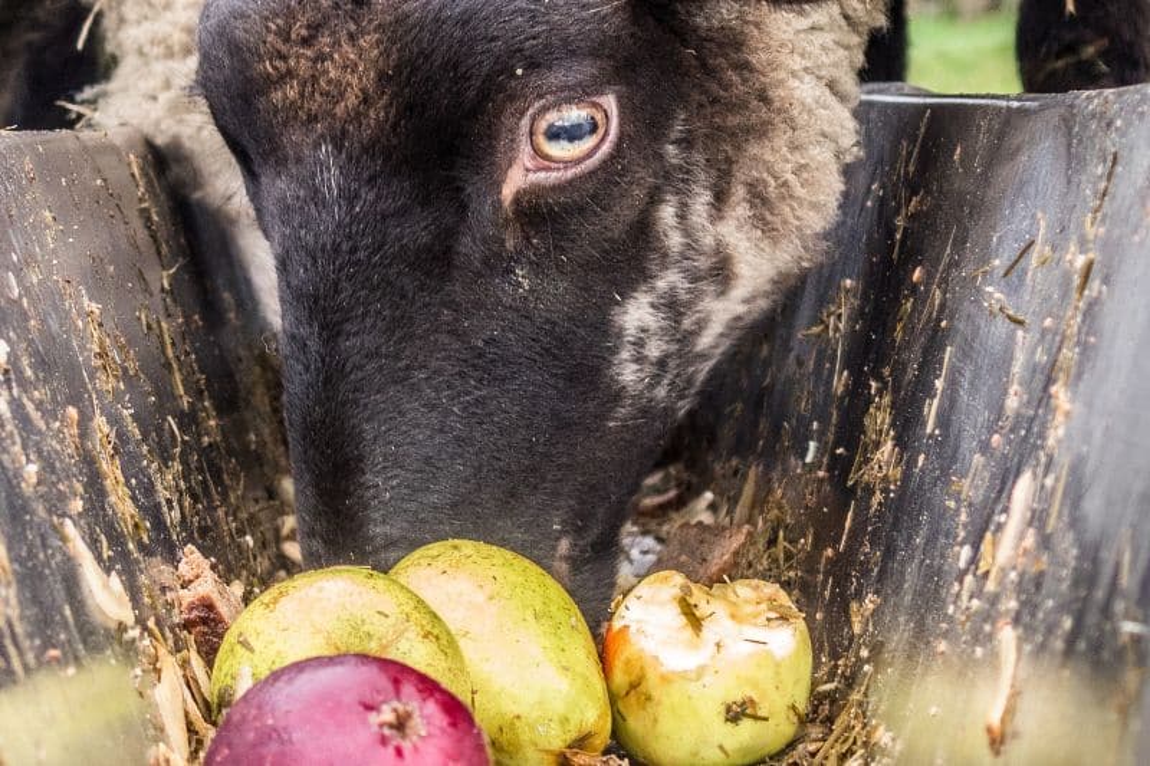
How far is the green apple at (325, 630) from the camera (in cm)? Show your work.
Opposite edges: (212, 665), (464, 660)
Actual size ≈ 6.9 cm
Apparent size = sqrt((464 - 212)^2 + (665 - 660)^2) = 252 px
Focal length ≈ 1540 px
Depth = focal length * actual size / apparent size = 1540 * 6.9 / 252 = 42.2 cm
